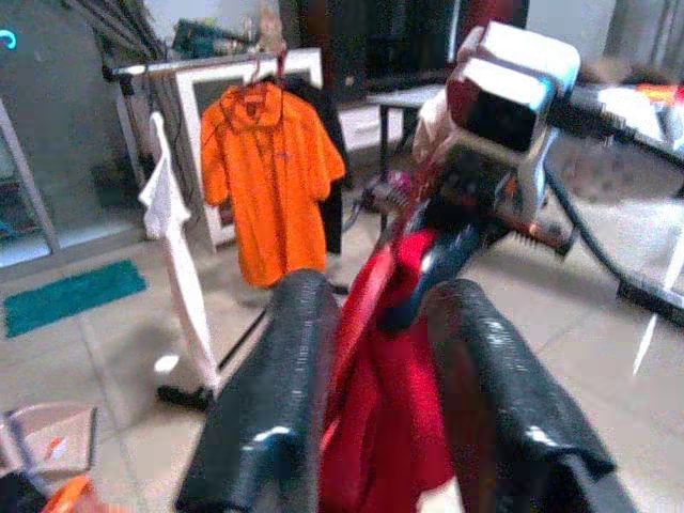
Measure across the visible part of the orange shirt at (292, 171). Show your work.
Actual span ≈ 35.3 cm
Edge pixels: (230, 202), (336, 150)
Apparent span = √((336 - 230)² + (202 - 150)²) = 118 px
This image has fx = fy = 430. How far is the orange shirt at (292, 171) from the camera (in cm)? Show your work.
Depth = focal length × actual span / apparent span = 430 × 35.3 / 118 = 128.6 cm
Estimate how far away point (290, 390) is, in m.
0.061
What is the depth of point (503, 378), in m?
0.064
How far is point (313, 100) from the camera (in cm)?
123.0
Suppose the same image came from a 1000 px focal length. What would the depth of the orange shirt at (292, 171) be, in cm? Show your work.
Depth = focal length × actual span / apparent span = 1000 × 35.3 / 118 = 299.2 cm
